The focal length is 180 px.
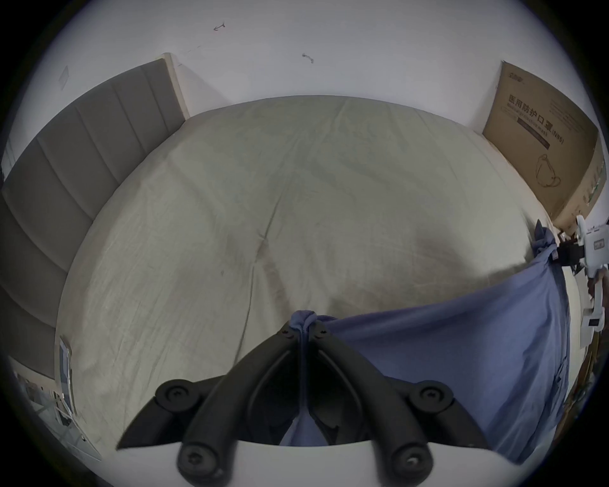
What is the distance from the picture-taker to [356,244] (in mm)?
175

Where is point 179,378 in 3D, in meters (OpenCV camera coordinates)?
(-0.115, 0.122, 0.107)

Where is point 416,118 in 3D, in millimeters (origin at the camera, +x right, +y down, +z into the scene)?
(369, -417, 424)

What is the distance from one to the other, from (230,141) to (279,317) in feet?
1.212

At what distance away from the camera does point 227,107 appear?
0.566 m

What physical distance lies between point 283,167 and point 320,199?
89mm

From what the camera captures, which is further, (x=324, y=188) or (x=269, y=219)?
(x=324, y=188)

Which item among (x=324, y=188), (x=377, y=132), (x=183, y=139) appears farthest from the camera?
(x=183, y=139)

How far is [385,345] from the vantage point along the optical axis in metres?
0.117

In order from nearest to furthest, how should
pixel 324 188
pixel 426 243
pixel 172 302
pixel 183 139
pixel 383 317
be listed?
pixel 383 317
pixel 172 302
pixel 426 243
pixel 324 188
pixel 183 139

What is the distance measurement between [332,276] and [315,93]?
29.90 inches

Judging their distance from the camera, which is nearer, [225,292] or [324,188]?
[225,292]

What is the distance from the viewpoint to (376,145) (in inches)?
11.42

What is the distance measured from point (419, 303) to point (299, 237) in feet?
0.441

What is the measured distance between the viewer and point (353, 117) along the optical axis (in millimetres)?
380

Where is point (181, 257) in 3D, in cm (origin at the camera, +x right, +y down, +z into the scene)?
(-14.2, 1.5, 17.5)

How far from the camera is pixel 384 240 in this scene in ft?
0.578

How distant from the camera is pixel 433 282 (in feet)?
0.485

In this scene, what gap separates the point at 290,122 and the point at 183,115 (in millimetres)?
641

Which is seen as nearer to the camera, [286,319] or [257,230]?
[286,319]

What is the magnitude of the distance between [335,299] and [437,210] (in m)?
0.185

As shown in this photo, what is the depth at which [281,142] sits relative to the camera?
301 millimetres

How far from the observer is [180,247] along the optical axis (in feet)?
0.601
